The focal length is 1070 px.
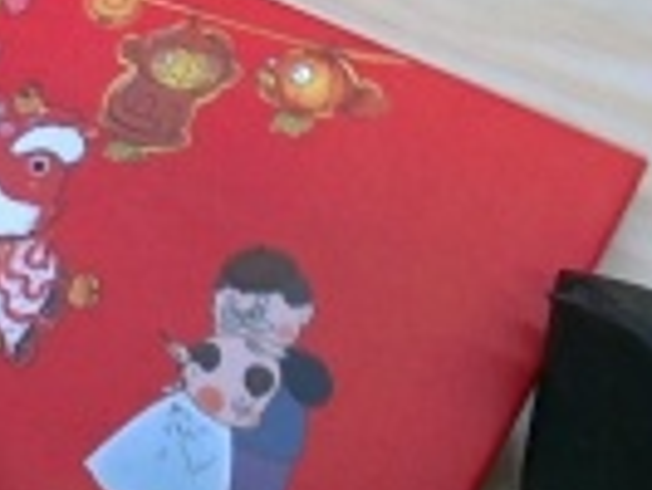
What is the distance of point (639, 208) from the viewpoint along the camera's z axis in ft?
0.430

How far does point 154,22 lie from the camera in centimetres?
12.2

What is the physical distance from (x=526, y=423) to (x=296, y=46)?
0.154ft

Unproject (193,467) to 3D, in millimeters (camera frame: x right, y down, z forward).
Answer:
(-12, 21, 100)

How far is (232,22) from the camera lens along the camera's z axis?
0.124m

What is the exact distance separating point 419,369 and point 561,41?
5.3 cm

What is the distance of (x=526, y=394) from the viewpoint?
10.0 cm

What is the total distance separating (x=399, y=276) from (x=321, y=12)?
0.144 feet

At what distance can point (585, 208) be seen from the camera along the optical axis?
0.109 m

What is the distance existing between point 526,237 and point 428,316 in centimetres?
1.2

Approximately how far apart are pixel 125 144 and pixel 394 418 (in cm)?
4.0

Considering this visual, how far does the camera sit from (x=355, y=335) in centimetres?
10.8

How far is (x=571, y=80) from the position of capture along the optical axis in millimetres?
138

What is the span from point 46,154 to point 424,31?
0.170ft

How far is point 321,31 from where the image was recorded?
124 mm

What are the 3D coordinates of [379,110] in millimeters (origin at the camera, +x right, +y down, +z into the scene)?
(5, -15, 120)

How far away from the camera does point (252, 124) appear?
0.385 feet

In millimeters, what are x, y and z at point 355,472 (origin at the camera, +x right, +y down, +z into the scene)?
(2, 21, 102)
